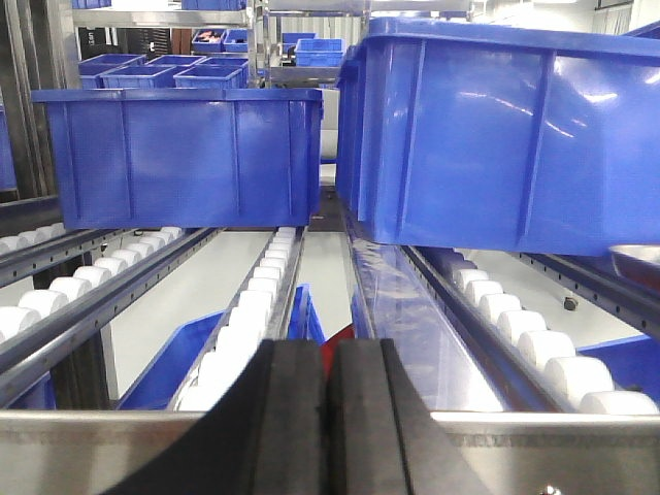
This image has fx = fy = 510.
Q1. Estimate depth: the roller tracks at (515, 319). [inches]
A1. 12.5 inches

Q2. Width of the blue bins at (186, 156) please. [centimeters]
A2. 16.8 centimeters

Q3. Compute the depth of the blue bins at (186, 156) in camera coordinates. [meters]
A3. 0.615 meters

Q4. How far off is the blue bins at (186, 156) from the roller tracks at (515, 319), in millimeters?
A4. 431 millimeters

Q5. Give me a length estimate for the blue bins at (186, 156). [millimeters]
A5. 320 millimeters

